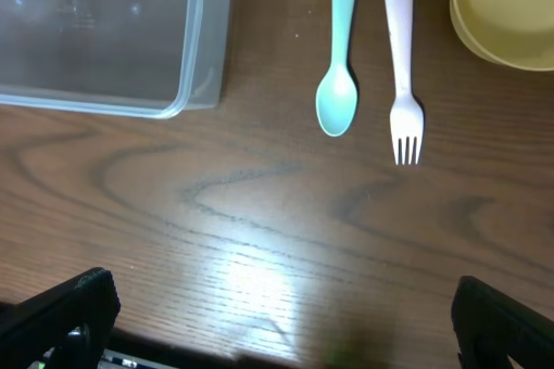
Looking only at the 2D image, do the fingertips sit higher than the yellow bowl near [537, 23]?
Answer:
No.
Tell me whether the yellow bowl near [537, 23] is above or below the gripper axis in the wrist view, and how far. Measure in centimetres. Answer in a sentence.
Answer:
In the gripper frame, the vertical correction needed to align with the yellow bowl is 6.4 cm up.
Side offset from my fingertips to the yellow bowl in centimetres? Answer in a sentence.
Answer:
The side offset from the fingertips to the yellow bowl works out to 19.3 cm to the right.
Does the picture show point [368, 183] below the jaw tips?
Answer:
No.
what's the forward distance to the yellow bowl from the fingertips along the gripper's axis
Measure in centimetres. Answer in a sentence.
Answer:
To be level with the yellow bowl, the gripper must still advance 21.6 cm.
